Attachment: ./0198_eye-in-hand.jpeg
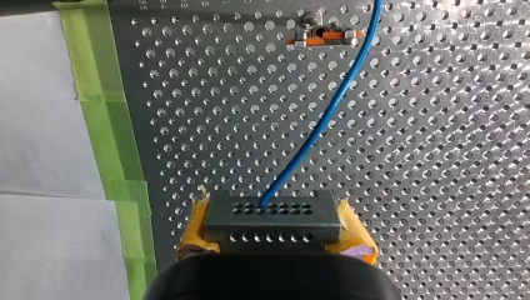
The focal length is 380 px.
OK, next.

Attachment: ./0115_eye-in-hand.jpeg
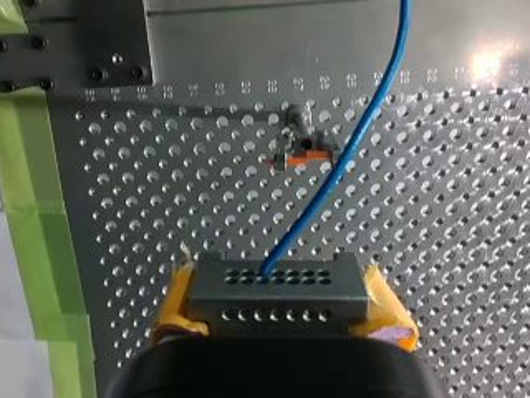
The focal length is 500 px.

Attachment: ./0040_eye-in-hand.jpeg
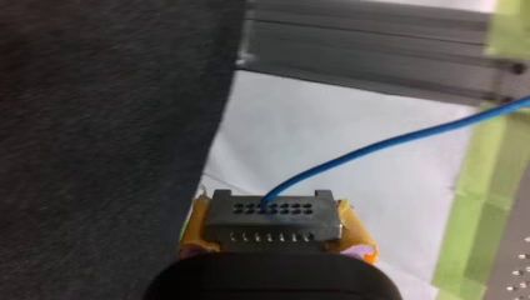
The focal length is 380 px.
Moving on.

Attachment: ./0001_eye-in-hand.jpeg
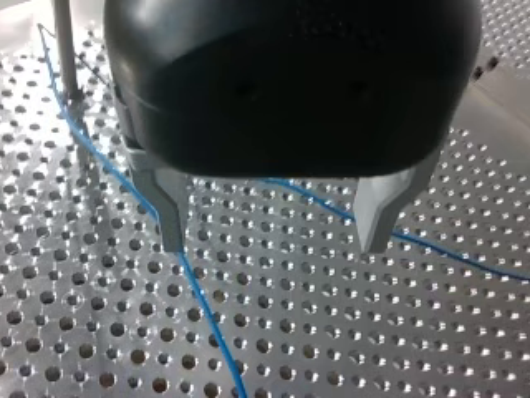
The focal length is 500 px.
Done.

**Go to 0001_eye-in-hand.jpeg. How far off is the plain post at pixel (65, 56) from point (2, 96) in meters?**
0.059 m.

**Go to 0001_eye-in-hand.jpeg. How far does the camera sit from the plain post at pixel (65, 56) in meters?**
0.352 m.

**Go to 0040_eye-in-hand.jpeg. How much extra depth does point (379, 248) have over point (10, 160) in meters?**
0.118 m.

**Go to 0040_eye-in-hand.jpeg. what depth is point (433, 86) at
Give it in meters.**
0.374 m.

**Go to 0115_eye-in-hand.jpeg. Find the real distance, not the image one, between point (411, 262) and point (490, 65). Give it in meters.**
0.165 m.

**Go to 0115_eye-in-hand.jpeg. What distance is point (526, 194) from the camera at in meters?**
0.399 m.

